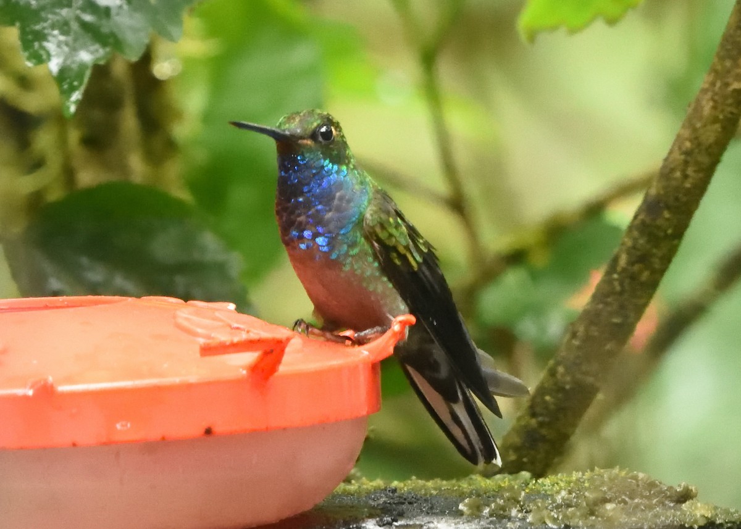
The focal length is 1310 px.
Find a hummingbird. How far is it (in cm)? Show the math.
Pixel: (378, 276)
Edge pixels: (275, 128), (500, 465)
Size in the image = sqrt((500 - 275)**2 + (465 - 128)**2) = 405 px
Real size ~ 10.3 cm
Depth = focal length * real size / size in the image = 1310 * 10.3 / 405 = 33.3 cm
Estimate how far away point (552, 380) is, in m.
0.343
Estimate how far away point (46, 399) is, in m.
0.244
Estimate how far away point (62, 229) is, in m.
0.400
